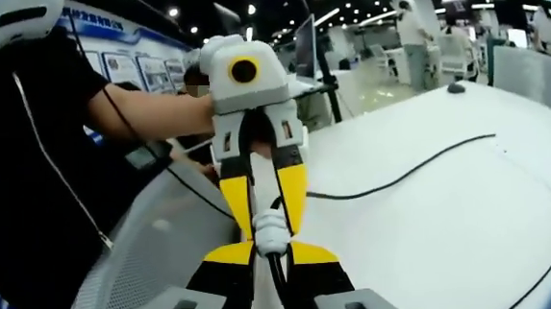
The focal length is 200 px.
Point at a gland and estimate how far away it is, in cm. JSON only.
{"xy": [271, 237], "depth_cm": 10.5}
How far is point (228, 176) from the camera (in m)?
0.155
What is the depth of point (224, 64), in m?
0.175
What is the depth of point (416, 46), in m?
2.457
